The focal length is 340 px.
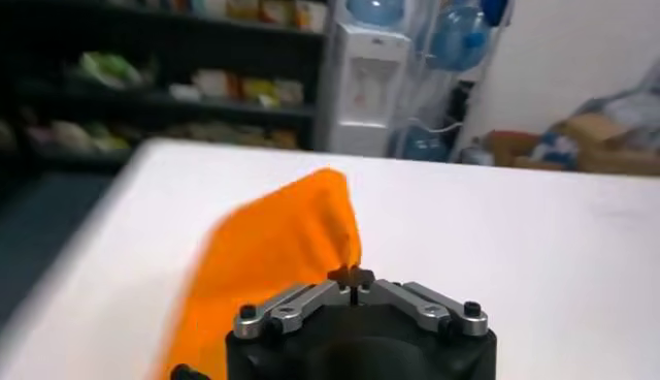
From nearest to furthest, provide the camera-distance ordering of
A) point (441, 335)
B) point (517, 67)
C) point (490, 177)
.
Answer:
point (441, 335) → point (490, 177) → point (517, 67)

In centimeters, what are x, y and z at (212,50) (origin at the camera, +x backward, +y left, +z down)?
(-175.7, 62.1, -73.8)

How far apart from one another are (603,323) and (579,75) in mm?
2287

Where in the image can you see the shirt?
(269, 248)

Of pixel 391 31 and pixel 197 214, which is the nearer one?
pixel 197 214

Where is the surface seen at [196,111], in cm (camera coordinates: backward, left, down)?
(-186.7, 75.0, -44.6)

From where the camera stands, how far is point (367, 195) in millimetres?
568

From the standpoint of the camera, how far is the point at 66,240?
141.7 centimetres

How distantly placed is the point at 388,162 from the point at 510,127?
1.97 m

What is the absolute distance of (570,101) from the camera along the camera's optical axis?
2.22 m

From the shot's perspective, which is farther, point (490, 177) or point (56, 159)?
point (56, 159)

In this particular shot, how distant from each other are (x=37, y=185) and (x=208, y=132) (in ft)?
2.79

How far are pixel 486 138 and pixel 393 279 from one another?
2137mm

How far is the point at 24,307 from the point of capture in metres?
1.16

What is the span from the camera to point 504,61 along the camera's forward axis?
2014 millimetres

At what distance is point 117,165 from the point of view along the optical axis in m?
1.86

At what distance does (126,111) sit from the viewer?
1.81 metres

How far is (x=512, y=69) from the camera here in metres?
2.05
